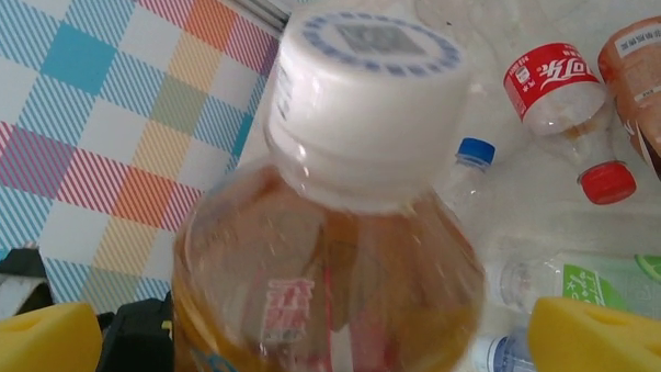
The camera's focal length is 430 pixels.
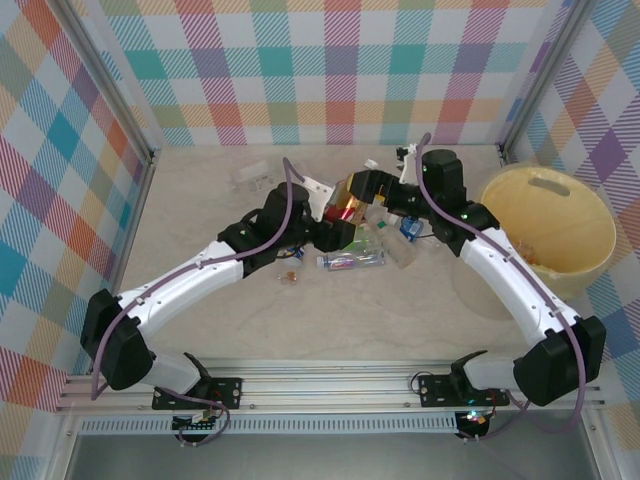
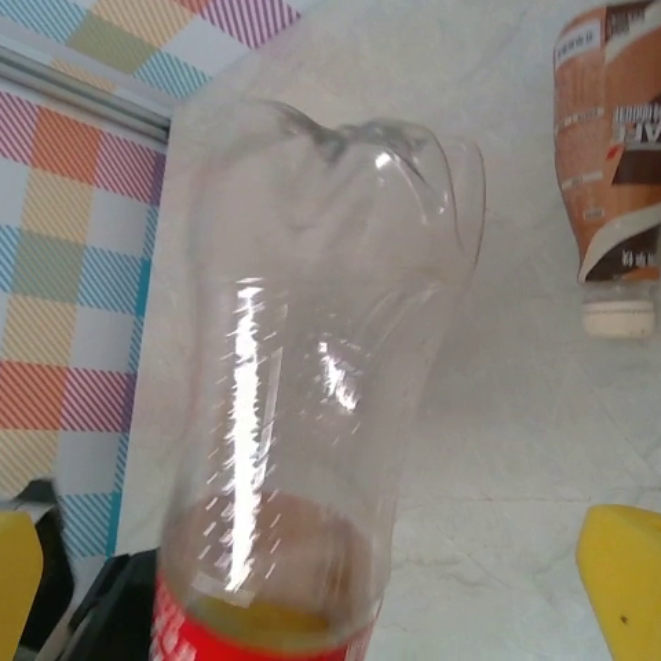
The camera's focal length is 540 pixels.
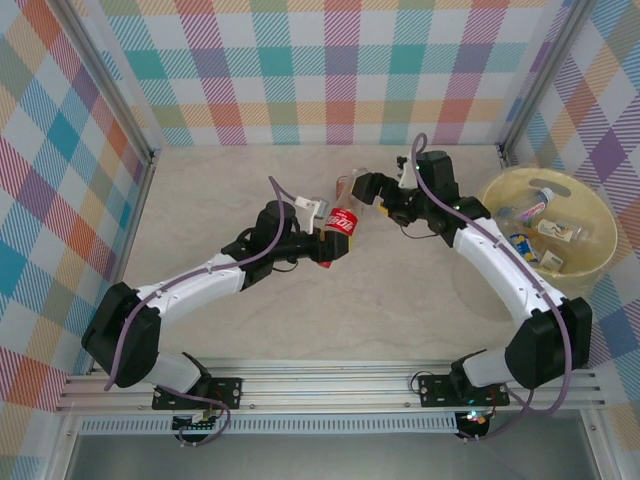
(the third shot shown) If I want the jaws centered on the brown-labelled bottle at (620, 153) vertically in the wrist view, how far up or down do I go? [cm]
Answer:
Move 3.6 cm up.
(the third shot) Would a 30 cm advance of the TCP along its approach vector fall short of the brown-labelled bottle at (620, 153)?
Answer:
no
